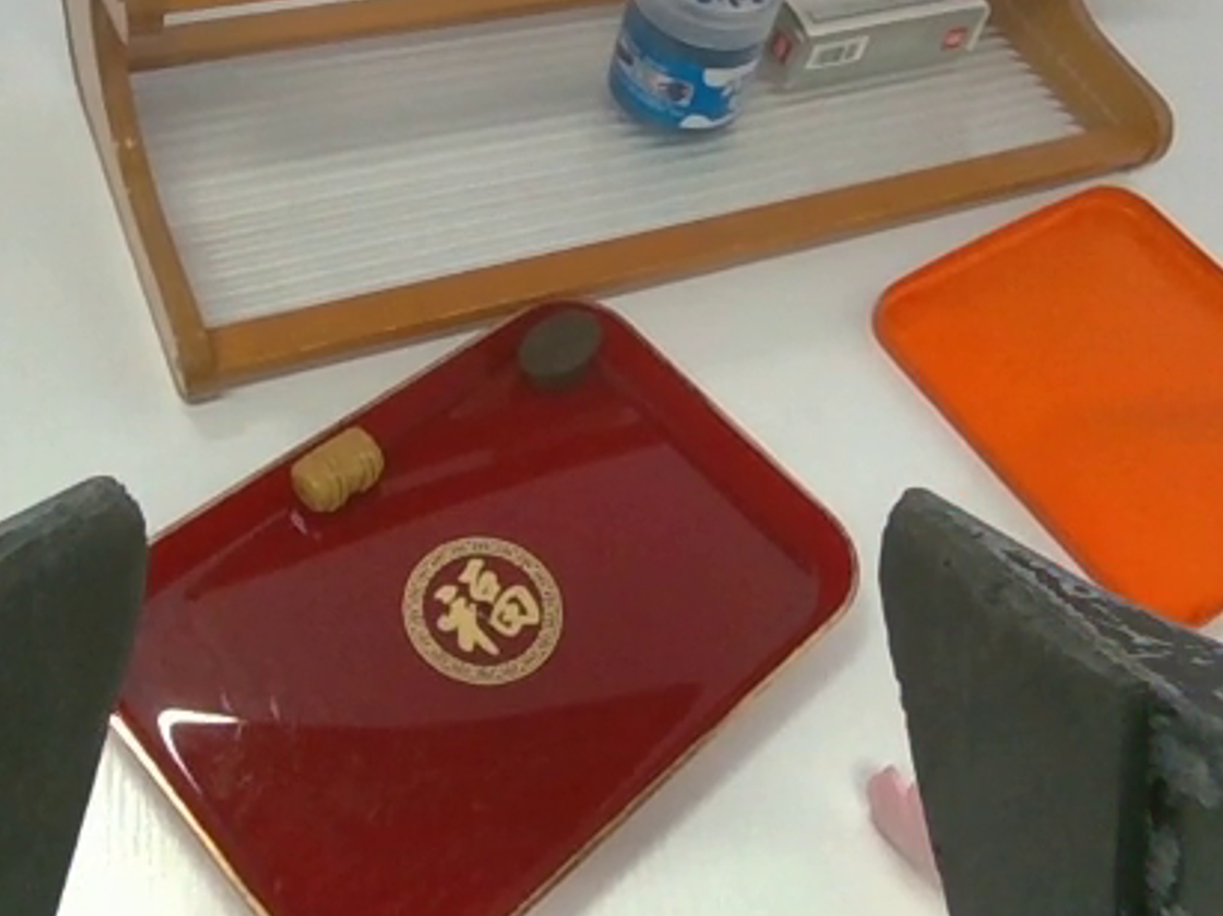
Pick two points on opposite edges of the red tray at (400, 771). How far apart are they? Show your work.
Actual span ≈ 24.1 cm
Opposite edges: (209, 848), (697, 394)
Span in the image = √((697 - 209)² + (848 - 394)²) = 667 px
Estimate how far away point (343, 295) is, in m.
0.52
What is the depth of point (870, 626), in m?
0.47
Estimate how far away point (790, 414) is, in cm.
52.7
